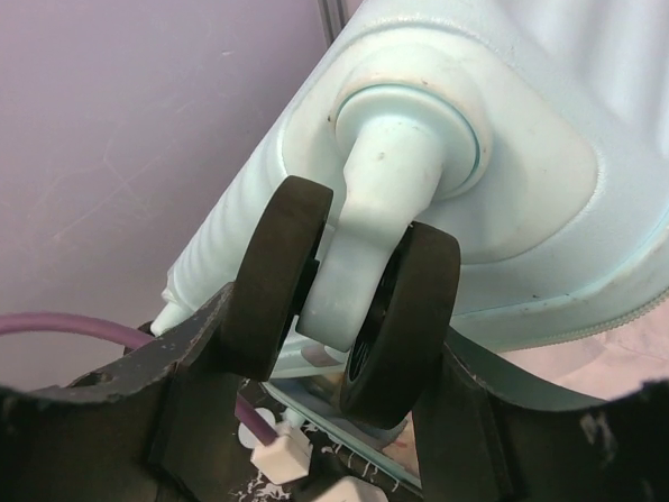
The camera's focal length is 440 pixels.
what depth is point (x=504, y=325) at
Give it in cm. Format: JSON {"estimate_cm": 17.0}
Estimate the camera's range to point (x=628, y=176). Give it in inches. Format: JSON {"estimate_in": 5.3}
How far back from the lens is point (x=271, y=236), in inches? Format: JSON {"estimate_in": 4.3}
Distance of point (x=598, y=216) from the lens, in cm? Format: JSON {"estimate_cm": 13.9}
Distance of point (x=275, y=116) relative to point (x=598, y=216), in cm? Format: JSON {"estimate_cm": 59.3}
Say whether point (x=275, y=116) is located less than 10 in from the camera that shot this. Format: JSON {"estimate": false}
